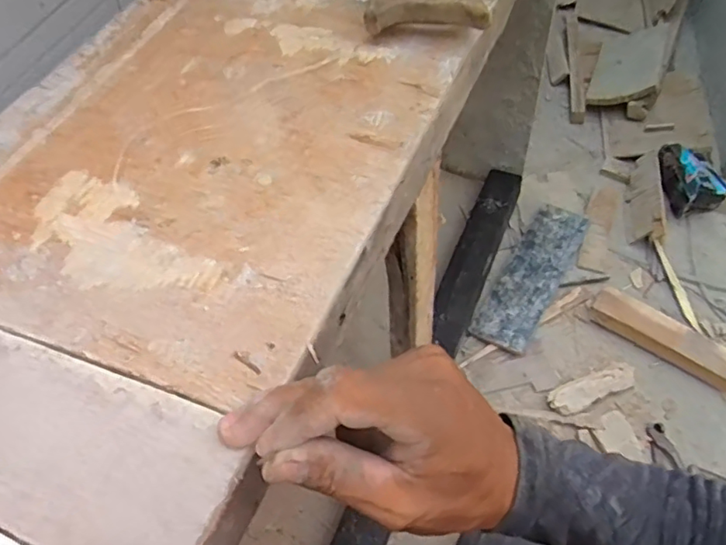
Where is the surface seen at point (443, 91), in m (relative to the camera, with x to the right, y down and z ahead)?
(0.059, -0.131, 0.417)

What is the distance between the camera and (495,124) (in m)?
1.087

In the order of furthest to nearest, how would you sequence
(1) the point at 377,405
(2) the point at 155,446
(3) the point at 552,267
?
(3) the point at 552,267, (2) the point at 155,446, (1) the point at 377,405

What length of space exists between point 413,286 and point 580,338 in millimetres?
563

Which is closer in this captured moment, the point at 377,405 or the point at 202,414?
the point at 377,405

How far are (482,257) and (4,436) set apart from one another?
0.866 m

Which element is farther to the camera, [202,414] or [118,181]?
[118,181]

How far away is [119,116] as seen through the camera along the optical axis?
442 mm

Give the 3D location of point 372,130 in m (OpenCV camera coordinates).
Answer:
(0.007, -0.097, 0.398)

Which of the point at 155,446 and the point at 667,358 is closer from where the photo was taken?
the point at 155,446

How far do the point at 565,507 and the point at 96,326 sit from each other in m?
0.267

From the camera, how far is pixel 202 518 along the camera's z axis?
0.851 ft

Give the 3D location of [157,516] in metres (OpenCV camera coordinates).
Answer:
(-0.090, 0.108, 0.263)

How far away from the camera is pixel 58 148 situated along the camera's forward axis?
1.411 ft

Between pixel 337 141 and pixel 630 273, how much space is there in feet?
2.709

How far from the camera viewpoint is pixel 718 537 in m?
0.305

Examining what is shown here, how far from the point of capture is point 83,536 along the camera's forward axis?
26.1 cm

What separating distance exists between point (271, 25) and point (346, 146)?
6.61 inches

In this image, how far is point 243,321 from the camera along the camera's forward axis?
319 mm

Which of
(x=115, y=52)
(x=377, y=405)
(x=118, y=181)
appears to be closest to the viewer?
(x=377, y=405)

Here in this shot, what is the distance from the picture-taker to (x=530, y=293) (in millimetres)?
1010

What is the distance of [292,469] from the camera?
25.5 cm

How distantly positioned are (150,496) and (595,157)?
1211mm
